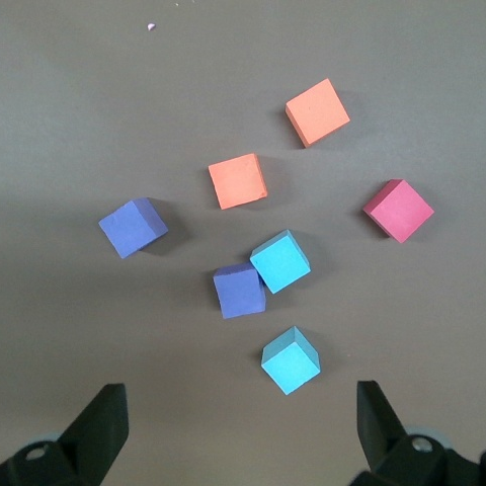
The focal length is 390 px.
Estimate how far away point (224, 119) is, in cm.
55.2
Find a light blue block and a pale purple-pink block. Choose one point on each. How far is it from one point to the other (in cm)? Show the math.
Light blue block: pixel (290, 358), depth ≈ 54.7 cm
Pale purple-pink block: pixel (398, 208), depth ≈ 50.1 cm
Offset in the image plane ≈ 24.7 cm
Depth offset = 54.7 - 50.1 = 4.6 cm
Distance = √(offset in the image plane² + depth offset²) = √(24.7² + 4.6²) = 25.1 cm
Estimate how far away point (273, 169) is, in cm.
56.1
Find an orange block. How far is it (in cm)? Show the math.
Position in the image: (317, 113)
Edges: (294, 125), (339, 99)
Apparent span = √((339 - 294)² + (125 - 99)²) = 52 px
True span ≈ 6.4 cm
Depth = focal length · true span / apparent span = 390 · 6.4 / 52 = 48.0 cm
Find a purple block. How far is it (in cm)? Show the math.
Position in the image: (135, 225)
Edges: (111, 241), (156, 211)
Apparent span = √((156 - 111)² + (241 - 211)²) = 54 px
True span ≈ 7.6 cm
Depth = focal length · true span / apparent span = 390 · 7.6 / 54 = 54.9 cm
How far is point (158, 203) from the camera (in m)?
0.577
